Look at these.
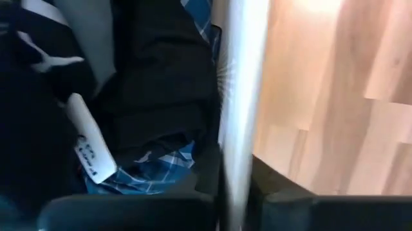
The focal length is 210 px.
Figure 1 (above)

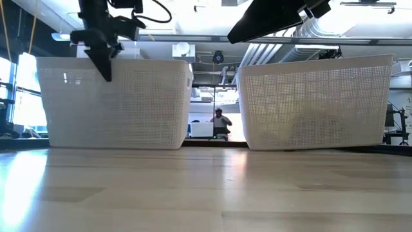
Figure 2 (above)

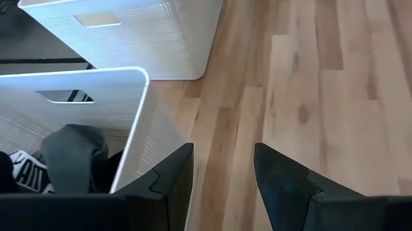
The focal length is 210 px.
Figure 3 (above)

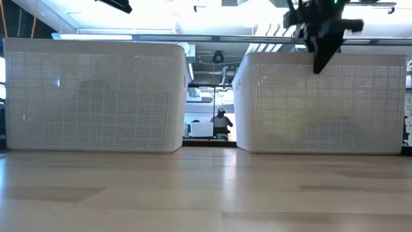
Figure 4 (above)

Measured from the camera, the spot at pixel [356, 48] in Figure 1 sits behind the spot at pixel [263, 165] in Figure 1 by 14.5 cm.
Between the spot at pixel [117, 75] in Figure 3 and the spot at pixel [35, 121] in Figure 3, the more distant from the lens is the spot at pixel [35, 121] in Figure 3.
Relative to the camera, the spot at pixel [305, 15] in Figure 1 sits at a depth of 23.2 cm.
